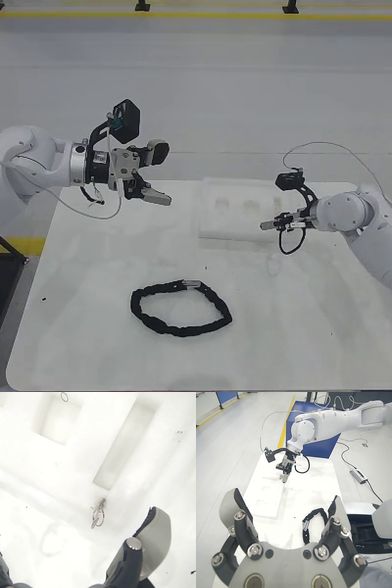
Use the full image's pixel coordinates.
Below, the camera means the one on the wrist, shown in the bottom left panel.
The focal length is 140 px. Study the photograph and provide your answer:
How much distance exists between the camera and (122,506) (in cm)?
17.0

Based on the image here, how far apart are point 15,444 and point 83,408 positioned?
3.78 inches

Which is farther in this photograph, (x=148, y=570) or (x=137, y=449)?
(x=137, y=449)

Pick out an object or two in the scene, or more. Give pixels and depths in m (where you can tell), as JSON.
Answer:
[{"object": "thin ring", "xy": [63, 396]}, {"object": "foam tray", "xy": [6, 453], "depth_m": 0.168}]

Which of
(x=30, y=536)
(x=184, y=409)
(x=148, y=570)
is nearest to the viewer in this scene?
(x=148, y=570)

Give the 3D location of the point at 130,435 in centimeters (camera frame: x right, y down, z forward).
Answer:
(3.3, -5.7, 16.2)

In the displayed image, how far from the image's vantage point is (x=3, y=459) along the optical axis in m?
0.168

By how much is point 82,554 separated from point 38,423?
20.4 centimetres

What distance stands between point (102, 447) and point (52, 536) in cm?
16.2

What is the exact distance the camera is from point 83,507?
0.172 metres

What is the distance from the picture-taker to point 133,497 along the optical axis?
0.168 meters

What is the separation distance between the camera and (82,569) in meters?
0.227

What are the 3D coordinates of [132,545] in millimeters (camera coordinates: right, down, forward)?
(20, 33, 85)

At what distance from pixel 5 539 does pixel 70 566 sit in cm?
13.9

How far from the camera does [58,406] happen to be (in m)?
0.161

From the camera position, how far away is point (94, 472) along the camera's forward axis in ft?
0.554

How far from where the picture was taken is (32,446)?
6.58 inches

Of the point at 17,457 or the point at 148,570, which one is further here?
the point at 17,457
